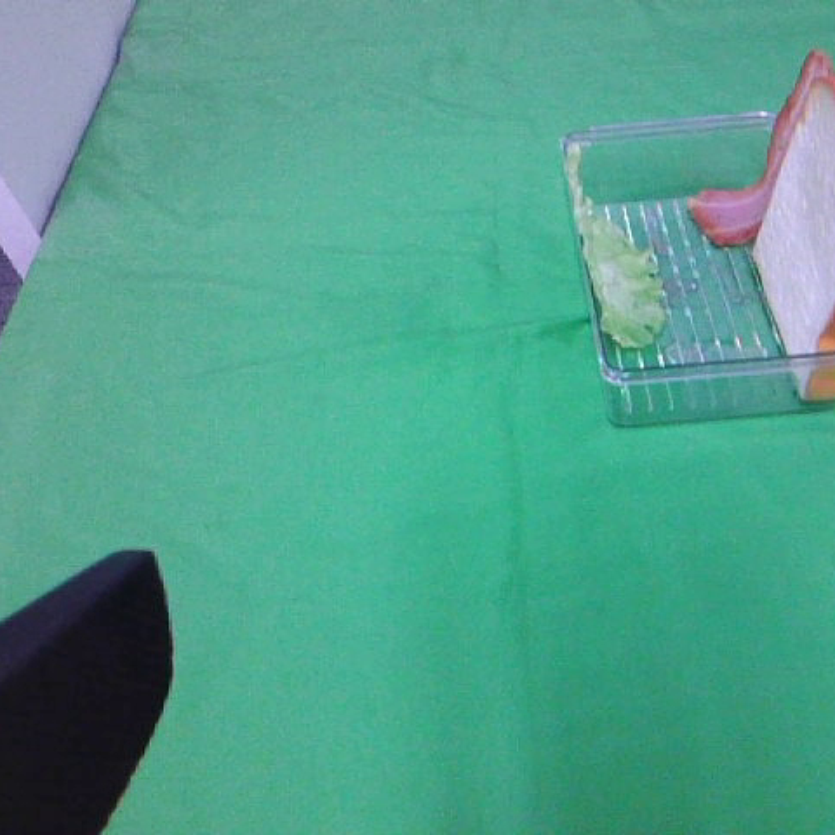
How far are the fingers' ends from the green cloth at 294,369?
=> About 377mm.
